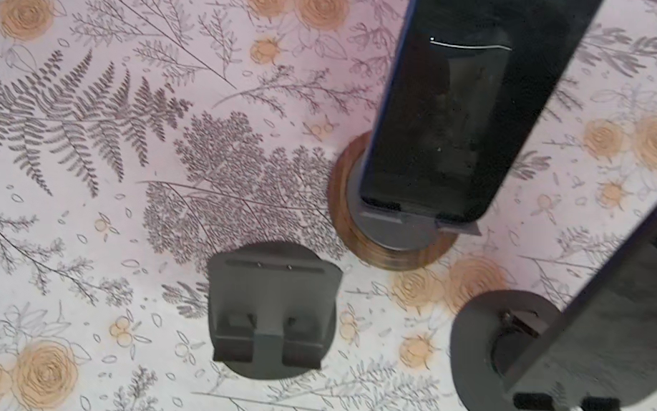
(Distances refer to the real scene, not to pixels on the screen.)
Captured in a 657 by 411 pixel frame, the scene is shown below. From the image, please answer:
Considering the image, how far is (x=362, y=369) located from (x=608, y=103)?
0.255 m

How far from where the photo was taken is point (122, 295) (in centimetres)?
30.1

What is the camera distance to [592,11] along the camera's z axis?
197 mm

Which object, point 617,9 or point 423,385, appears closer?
point 423,385

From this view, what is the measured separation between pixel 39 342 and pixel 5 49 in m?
0.196

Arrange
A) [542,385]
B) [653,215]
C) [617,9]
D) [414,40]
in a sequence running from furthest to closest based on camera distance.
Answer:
[617,9] → [542,385] → [414,40] → [653,215]

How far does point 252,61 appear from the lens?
0.349 metres

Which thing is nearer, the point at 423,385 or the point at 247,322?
the point at 247,322

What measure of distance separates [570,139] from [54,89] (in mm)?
367

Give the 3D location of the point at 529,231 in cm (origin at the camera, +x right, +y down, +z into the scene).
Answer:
(13.6, 1.8, 33.9)

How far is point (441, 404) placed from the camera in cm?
30.6

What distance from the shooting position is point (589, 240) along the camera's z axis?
1.122ft

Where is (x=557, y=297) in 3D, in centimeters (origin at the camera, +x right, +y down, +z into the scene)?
(15.1, 5.8, 33.0)

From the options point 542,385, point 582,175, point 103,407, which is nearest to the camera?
point 542,385

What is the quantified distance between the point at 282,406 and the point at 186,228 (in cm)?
12.4

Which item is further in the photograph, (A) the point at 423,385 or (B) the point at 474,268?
(B) the point at 474,268

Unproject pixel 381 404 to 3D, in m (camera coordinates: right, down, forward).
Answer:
(0.032, 0.118, 0.302)

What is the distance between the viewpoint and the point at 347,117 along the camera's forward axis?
34.6cm

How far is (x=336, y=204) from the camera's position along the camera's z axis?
324 mm

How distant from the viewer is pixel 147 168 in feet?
1.060

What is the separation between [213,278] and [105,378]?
14.0cm

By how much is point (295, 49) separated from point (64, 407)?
10.68 inches

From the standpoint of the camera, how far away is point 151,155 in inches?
12.81
